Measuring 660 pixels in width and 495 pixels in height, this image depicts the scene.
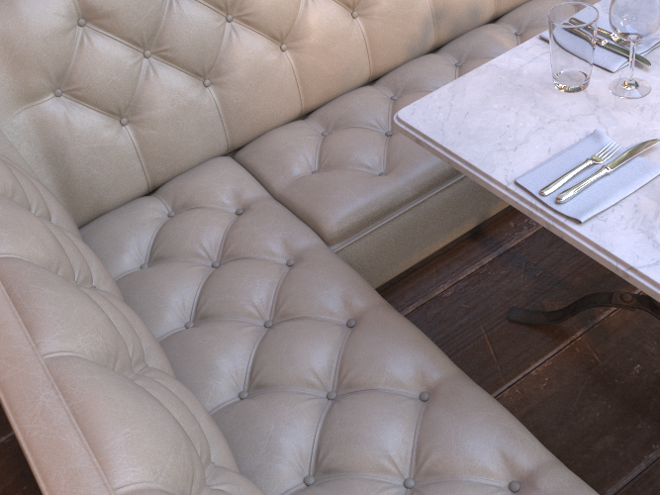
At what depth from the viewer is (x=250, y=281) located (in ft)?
6.35

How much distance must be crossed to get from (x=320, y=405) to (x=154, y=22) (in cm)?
102

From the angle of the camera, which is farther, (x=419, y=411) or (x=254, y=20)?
(x=254, y=20)

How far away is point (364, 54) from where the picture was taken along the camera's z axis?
2.44m

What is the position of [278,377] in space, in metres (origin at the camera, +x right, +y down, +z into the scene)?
(-0.10, 0.25, 1.75)

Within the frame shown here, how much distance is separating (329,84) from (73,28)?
72 centimetres

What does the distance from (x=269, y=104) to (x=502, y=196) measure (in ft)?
3.18

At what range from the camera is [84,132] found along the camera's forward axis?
2.09 meters

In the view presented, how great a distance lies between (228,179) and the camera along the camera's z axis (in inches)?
87.0

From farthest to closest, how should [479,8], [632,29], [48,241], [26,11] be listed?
1. [479,8]
2. [26,11]
3. [632,29]
4. [48,241]

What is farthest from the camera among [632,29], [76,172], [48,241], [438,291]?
[438,291]

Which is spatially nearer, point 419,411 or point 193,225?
point 419,411

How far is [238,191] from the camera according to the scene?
2.19 m

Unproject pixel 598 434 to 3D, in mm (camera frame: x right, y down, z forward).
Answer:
(567, 390, 1917)

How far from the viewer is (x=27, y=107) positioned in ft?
6.67

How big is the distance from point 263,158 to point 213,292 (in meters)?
0.49

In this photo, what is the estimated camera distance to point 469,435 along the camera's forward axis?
159cm

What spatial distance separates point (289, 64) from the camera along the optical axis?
234 centimetres

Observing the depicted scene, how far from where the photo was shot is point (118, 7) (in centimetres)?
204

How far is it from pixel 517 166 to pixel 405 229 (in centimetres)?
66

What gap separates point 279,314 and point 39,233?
633 millimetres

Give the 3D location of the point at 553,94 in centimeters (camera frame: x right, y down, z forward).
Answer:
(43, -30, 168)

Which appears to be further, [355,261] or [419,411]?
[355,261]
